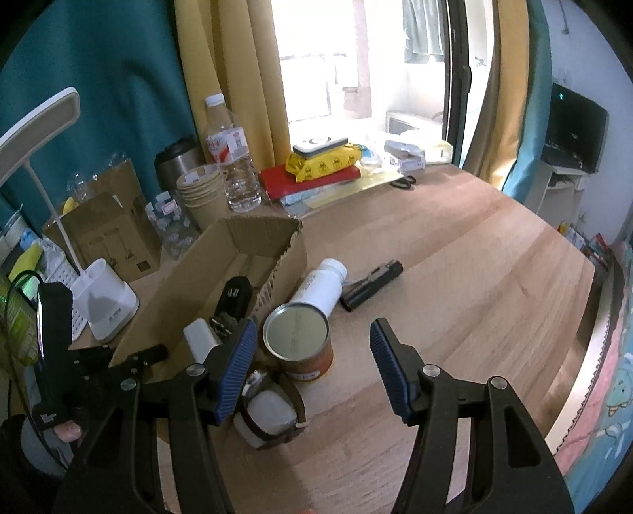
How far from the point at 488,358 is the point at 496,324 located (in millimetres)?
46

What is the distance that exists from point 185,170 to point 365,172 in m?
0.338

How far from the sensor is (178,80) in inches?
10.97

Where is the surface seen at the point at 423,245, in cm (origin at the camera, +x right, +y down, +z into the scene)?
(15.8, -1.9, 32.4)

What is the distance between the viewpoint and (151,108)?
29.1 centimetres

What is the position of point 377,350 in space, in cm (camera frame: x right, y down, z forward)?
(2.9, 4.1, 10.0)

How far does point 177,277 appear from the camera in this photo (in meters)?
0.253

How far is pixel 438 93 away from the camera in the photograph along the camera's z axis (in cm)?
161.0

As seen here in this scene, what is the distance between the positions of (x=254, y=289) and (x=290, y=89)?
2094 millimetres

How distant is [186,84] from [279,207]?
0.289 metres

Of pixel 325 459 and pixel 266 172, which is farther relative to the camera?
pixel 266 172

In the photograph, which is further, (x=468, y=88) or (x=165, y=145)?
(x=468, y=88)

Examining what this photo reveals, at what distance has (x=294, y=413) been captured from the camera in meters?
0.181

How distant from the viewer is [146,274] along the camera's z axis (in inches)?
13.74

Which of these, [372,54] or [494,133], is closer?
[494,133]

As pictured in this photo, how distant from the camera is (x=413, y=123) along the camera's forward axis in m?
1.884

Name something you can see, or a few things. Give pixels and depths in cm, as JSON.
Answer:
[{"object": "white bottle", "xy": [320, 288], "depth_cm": 24.3}, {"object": "brown strap", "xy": [298, 398], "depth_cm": 18.9}, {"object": "upright orange tin", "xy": [298, 340], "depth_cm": 18.6}, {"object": "wooden worktop", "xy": [455, 276], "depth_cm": 27.6}]

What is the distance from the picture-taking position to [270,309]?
225mm
